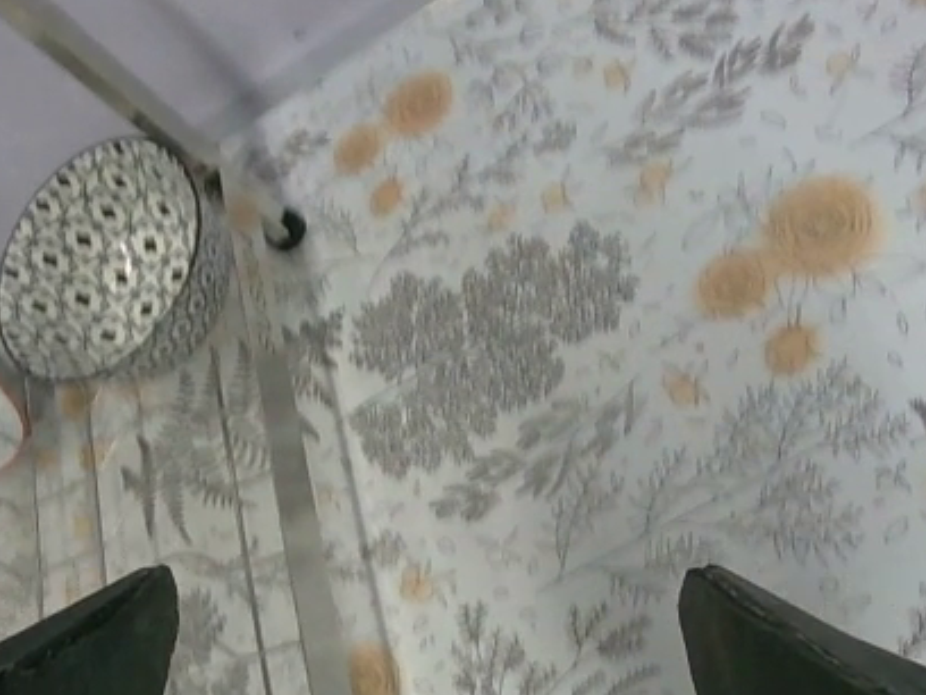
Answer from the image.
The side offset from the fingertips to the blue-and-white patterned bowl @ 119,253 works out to fifteen centimetres left.
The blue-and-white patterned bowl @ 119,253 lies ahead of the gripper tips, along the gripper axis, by twenty-eight centimetres.
